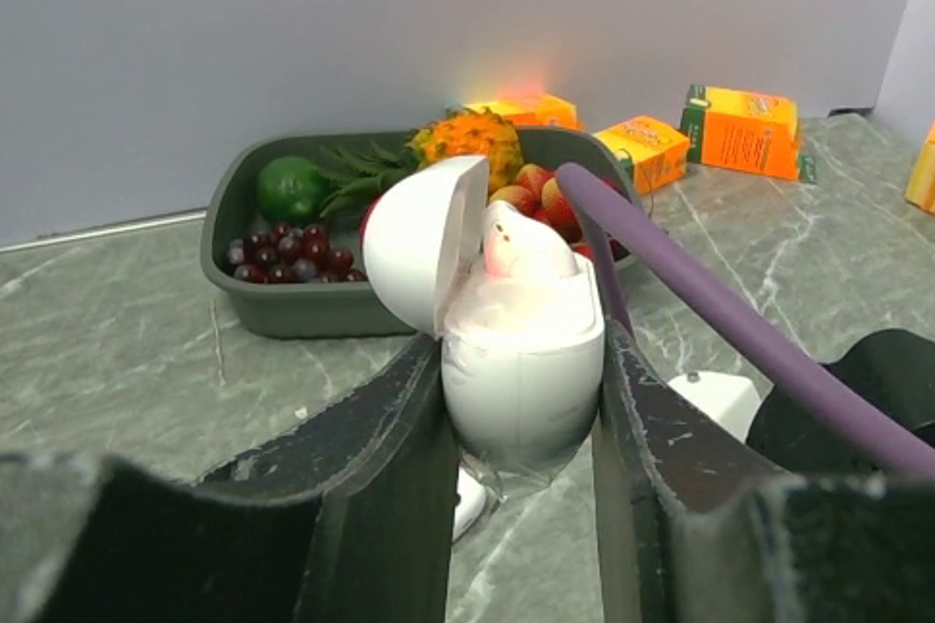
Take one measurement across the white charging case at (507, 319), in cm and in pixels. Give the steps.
Physical size ≈ 4.6 cm
Endpoints: (423, 172), (578, 443)
Size in pixels = √((578 - 423)² + (443 - 172)²) = 312 px
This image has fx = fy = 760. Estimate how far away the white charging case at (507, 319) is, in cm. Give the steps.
Distance = focal length × physical size / size in pixels = 760 × 4.6 / 312 = 11.2 cm
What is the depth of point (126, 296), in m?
0.61
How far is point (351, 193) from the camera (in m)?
0.67
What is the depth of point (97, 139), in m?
0.67
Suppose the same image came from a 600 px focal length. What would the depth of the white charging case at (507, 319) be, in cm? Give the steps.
Distance = focal length × physical size / size in pixels = 600 × 4.6 / 312 = 8.8 cm
